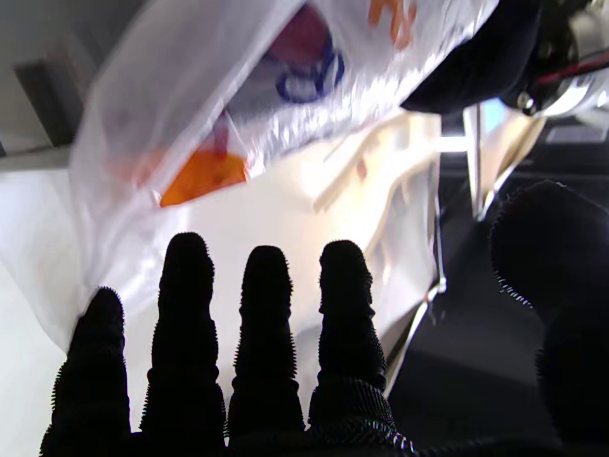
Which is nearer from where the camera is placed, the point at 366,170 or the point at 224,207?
the point at 224,207

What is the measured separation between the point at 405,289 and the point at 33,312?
909mm

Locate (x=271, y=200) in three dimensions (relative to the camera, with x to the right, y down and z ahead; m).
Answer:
(-0.054, -0.045, 0.549)

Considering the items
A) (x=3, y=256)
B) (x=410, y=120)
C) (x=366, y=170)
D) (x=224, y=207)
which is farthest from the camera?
(x=410, y=120)

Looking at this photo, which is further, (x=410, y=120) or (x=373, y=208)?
(x=410, y=120)

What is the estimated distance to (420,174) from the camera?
1.150 m

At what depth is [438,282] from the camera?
1259 millimetres

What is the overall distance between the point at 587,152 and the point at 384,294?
10.349 feet

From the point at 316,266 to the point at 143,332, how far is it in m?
0.332

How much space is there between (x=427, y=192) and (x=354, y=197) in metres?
0.514

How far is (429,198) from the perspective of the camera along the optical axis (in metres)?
1.208

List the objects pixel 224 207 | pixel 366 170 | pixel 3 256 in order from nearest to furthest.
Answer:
1. pixel 3 256
2. pixel 224 207
3. pixel 366 170

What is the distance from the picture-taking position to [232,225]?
1.559 feet

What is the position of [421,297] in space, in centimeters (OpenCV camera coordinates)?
(36.3, 21.7, 113.1)

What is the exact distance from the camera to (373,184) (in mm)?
879

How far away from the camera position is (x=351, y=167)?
0.788m

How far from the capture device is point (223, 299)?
457 mm

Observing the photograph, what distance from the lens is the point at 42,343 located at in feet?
0.993

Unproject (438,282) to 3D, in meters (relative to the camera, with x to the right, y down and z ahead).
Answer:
(0.456, 0.188, 1.248)

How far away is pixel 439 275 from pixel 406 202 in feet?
1.235

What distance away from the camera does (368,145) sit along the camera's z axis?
0.878 m

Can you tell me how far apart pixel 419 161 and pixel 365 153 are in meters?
0.369
